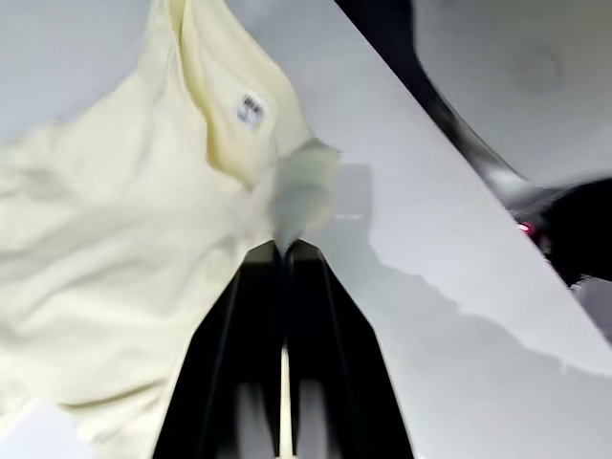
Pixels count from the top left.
Question: Can you tell how far pixel (445, 286) is from the camera?
Answer: 176 mm, roughly.

Question: Which of these two is further from the camera: pixel (189, 75), pixel (107, 115)?
Answer: Probably pixel (107, 115).

Question: Depth check: which is nearer the camera, pixel (303, 259) or pixel (23, 340)?
Answer: Should be pixel (303, 259).

Question: Checking: how far is pixel (150, 92) from pixel (189, 75)?
Answer: Close to 58 mm.

Question: I'd like the distance from the camera to pixel (124, 300).
Answer: 195 mm.

